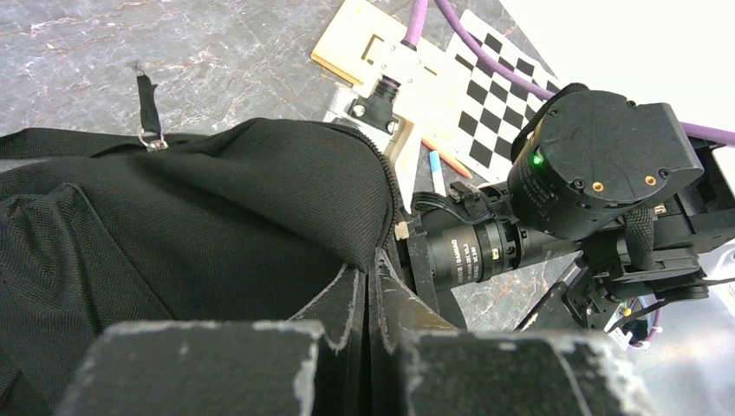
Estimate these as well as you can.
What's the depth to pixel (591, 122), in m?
That's 0.162 meters.
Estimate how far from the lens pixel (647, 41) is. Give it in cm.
62.8 centimeters, roughly.
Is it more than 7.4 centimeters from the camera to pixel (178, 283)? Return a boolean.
True
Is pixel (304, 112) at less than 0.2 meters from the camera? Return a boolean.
False
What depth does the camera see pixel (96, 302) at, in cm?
About 19.3 centimeters.
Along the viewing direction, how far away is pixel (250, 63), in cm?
I'd estimate 43.1 centimeters.
